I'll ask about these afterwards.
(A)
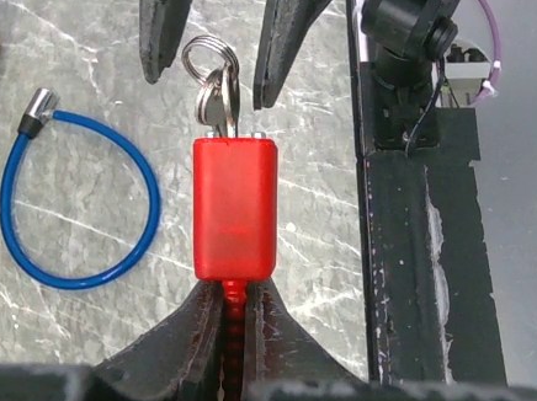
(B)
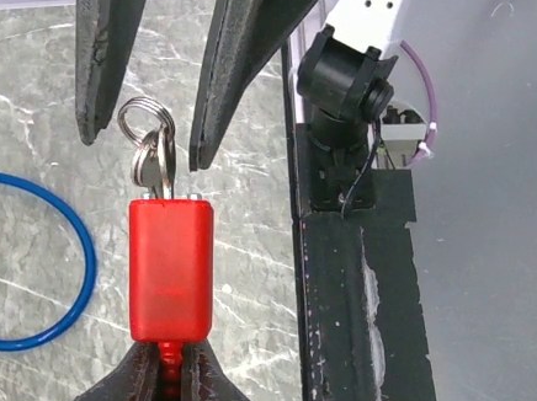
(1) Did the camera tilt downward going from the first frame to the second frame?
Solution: no
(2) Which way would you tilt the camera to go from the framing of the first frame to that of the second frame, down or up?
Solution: up
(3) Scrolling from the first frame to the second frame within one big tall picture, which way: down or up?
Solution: up
